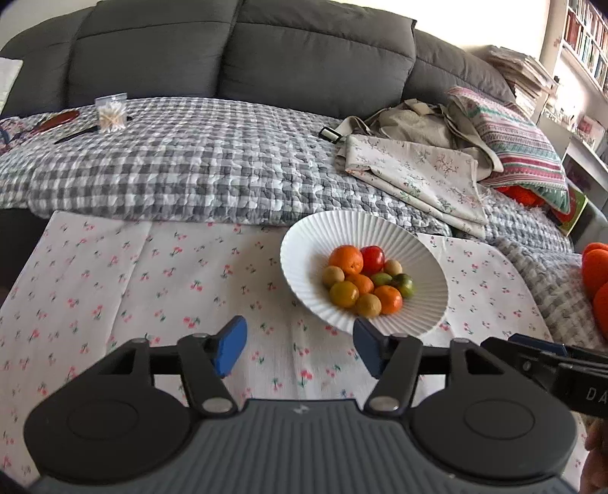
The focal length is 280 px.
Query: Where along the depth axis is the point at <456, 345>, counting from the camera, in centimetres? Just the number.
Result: 8.8
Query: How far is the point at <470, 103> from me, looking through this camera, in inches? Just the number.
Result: 23.3
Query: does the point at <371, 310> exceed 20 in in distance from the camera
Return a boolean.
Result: False
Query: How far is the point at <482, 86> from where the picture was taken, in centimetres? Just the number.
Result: 76.9
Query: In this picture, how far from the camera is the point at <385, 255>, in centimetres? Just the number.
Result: 38.5
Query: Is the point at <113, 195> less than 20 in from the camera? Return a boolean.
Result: True
